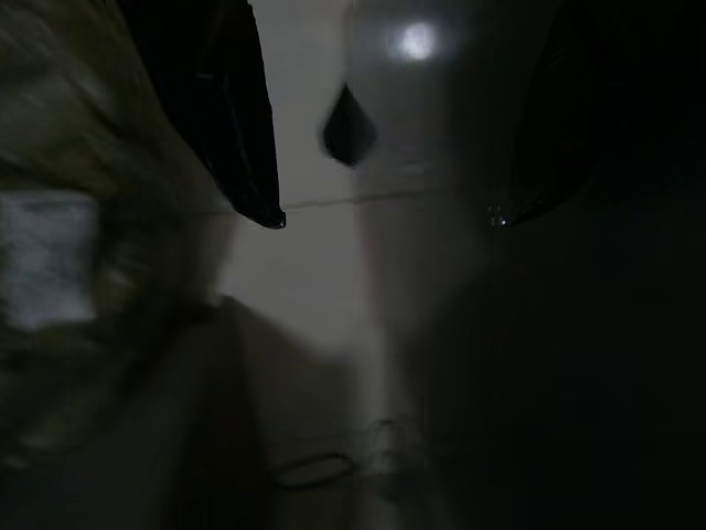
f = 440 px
1. Depth of the spot at pixel (x=314, y=494) from the viewer (centimeters)?
Somewhere near 82.3 cm.
2. I want to know how far the spot at pixel (x=341, y=325) is from the camera. [centimeters]
The depth is 86.7 cm.
3. What's the range from the camera to the spot at pixel (x=359, y=448) (centimeters)?
About 86.5 cm.
4. How much distance separates the camera from the spot at pixel (x=309, y=433) (centimeters)?
87.7 cm.
5. Estimate the distance from the camera to the spot at pixel (x=278, y=473). [centimeters]
83.2 cm.
